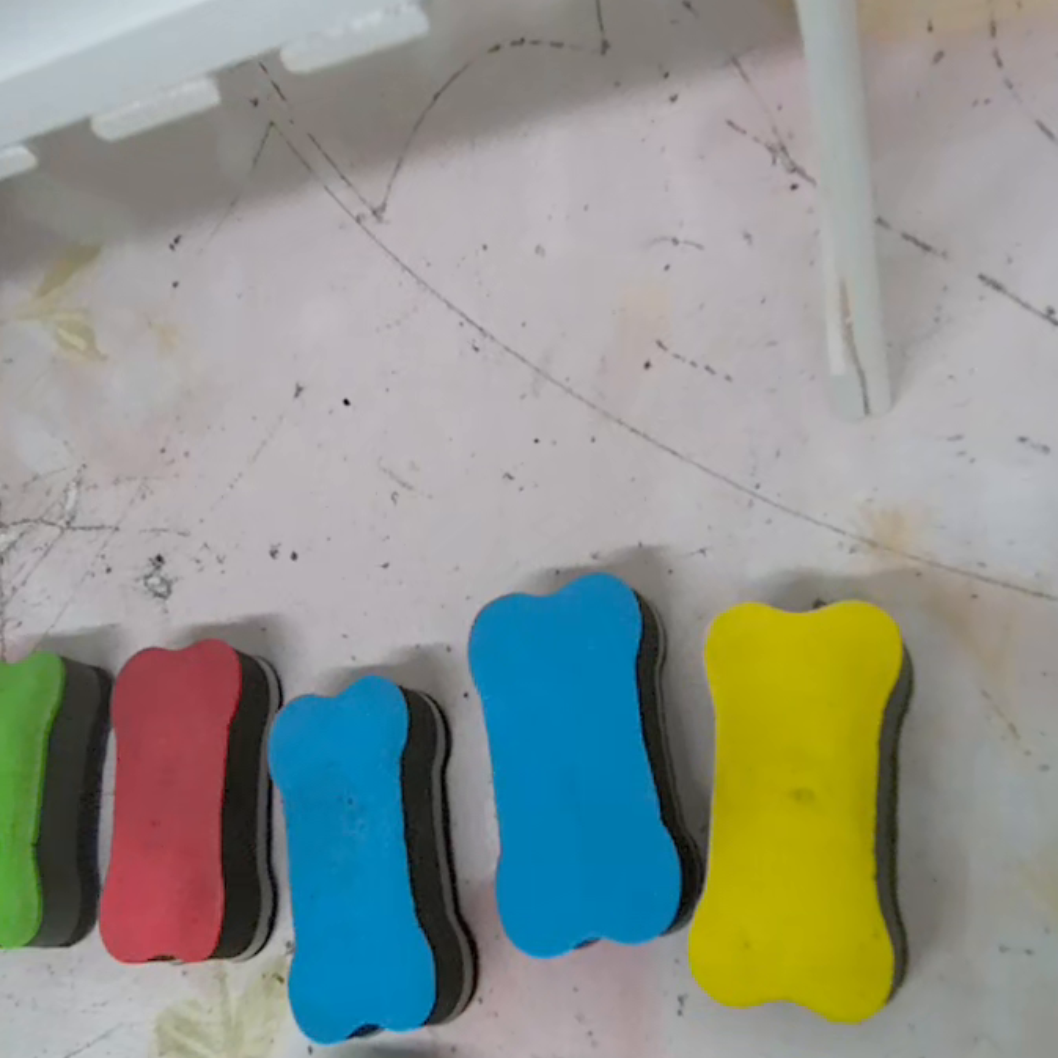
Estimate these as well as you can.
Operator: Report the point-to-point distance between the green eraser located at (22, 811) and the blue eraser located at (599, 870). Reply in plain English.
Robot: I'd say 15.4 cm.
Operator: Would the blue eraser located at (599, 870) go between two walls 1.5 cm apart? Answer yes or no.
Robot: No.
Operator: The green eraser located at (22, 811) vs the blue eraser located at (599, 870), which is nearer the lens? Reply in plain English.
Robot: The closer one is the blue eraser.
